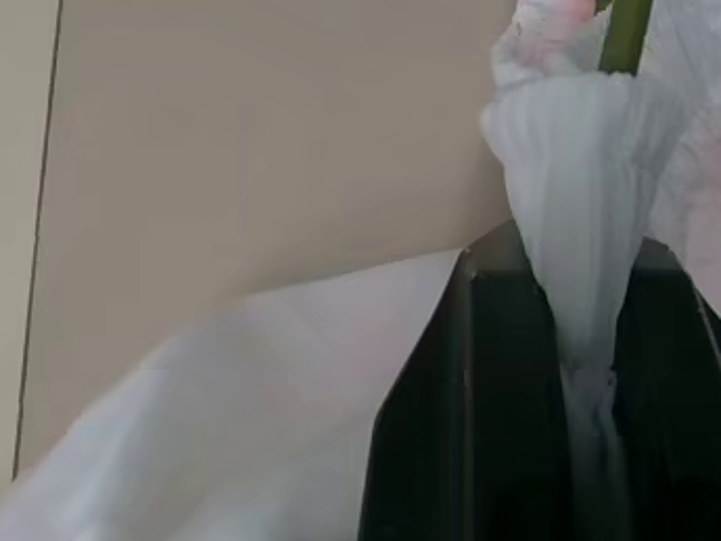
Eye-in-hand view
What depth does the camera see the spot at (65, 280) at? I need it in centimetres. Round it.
27
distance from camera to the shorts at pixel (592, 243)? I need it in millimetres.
69
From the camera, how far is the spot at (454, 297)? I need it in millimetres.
71
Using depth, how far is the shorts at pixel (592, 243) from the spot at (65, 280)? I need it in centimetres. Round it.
23
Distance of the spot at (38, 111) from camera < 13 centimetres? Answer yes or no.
no
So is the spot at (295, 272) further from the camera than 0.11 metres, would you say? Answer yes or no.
yes
